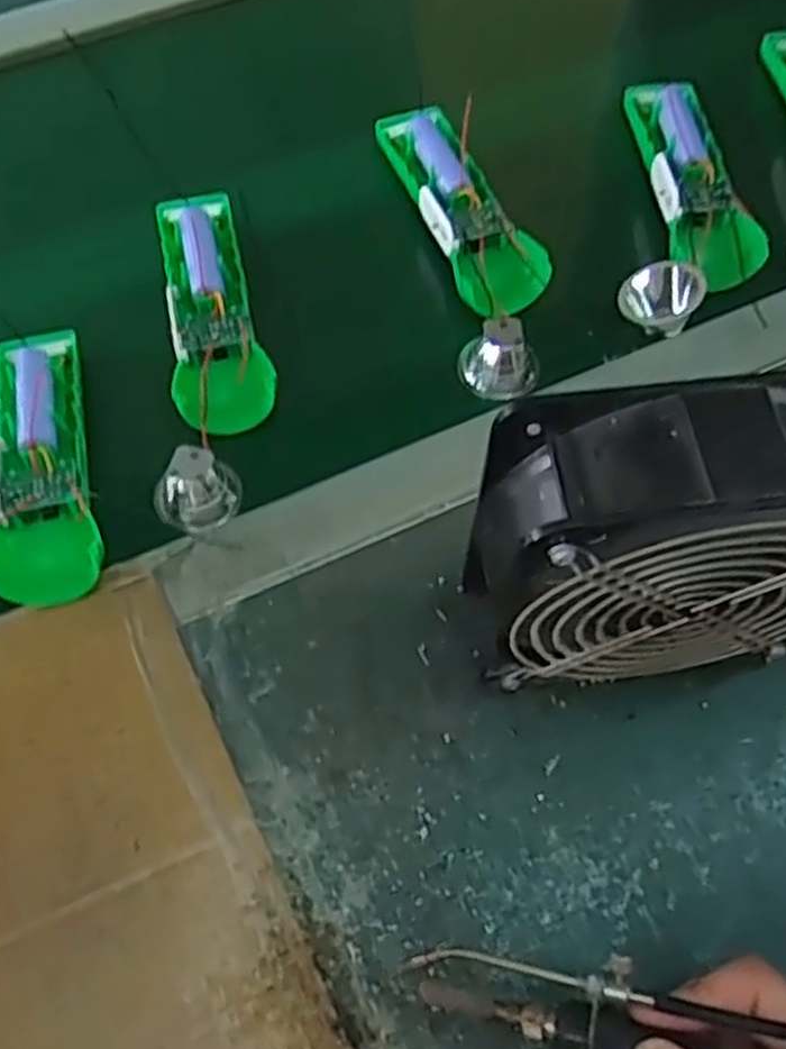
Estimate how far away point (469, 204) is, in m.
0.492
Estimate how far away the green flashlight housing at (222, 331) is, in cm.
48.7
